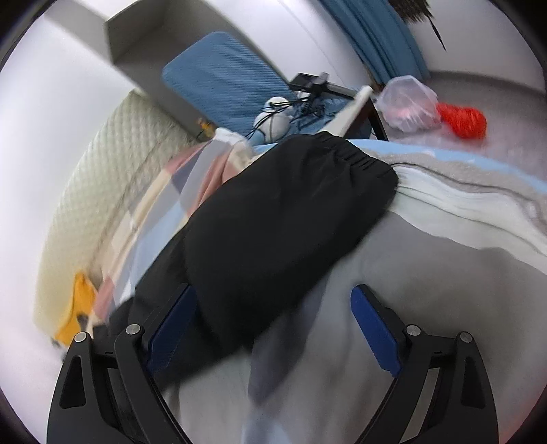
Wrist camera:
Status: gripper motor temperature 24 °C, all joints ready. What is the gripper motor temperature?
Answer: The gripper motor temperature is 24 °C.
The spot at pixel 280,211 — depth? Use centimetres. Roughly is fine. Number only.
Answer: 15
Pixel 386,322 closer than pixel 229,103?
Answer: Yes.
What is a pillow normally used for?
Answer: A pillow is normally used to support the head while resting or sleeping.
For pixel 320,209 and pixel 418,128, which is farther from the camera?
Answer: pixel 418,128
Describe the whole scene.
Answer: The view is tilted and shows a piece of black fabric lying on a grey, soft-looking surface, with dark gripper fingers at the bottom edge. Behind it are patterned and light-coloured soft furnishings and a blue item with cables nearby. A clear plastic bag and a bright red bundle sit on the floor at the upper right.
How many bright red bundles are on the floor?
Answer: One red bundle.
